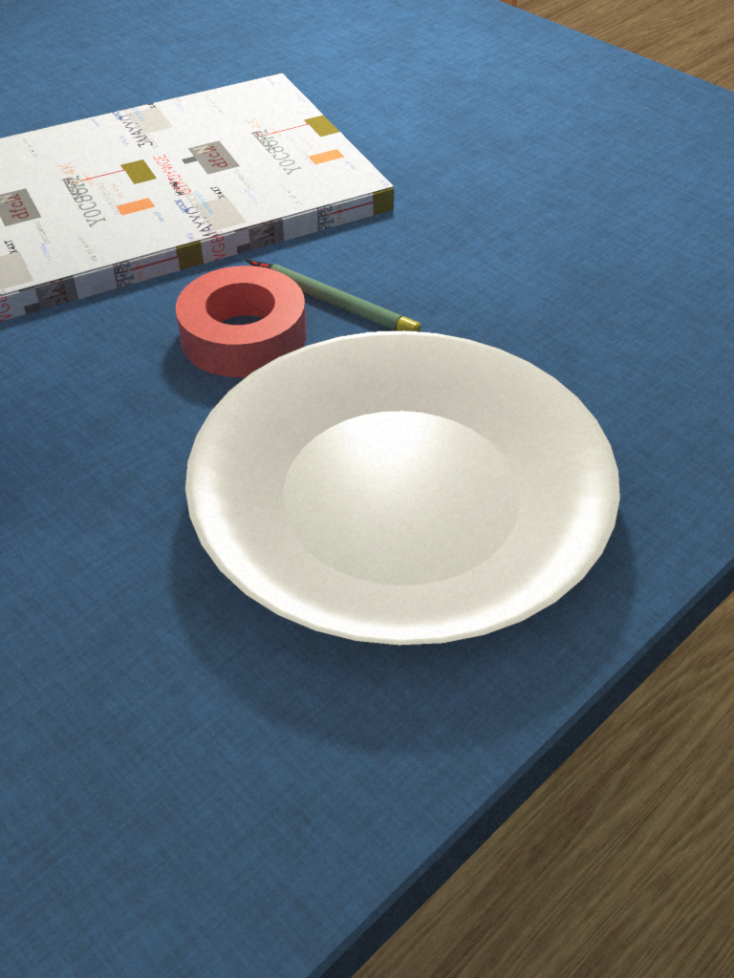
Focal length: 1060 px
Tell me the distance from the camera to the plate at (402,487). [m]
Approx. 0.425 m
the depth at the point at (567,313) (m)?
Approx. 0.508 m
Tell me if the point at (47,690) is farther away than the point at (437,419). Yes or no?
No
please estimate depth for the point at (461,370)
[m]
Approx. 0.459 m
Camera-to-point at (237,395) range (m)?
Approx. 0.441 m
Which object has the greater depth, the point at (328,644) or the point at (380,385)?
The point at (380,385)
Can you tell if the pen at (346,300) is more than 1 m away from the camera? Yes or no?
No
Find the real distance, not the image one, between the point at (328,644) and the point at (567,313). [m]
Approx. 0.221 m
